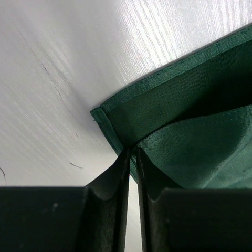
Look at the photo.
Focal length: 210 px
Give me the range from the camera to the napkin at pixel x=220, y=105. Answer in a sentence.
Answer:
The napkin at pixel x=220, y=105 appears at a camera distance of 139 mm.
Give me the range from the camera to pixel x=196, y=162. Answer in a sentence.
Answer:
Pixel x=196, y=162 appears at a camera distance of 160 mm.
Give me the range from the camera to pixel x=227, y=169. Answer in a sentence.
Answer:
Pixel x=227, y=169 appears at a camera distance of 174 mm.
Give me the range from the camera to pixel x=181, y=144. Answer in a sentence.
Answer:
Pixel x=181, y=144 appears at a camera distance of 151 mm.
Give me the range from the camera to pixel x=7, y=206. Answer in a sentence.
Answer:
Pixel x=7, y=206 appears at a camera distance of 33 mm.
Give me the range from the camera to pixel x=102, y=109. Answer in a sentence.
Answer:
Pixel x=102, y=109 appears at a camera distance of 132 mm.
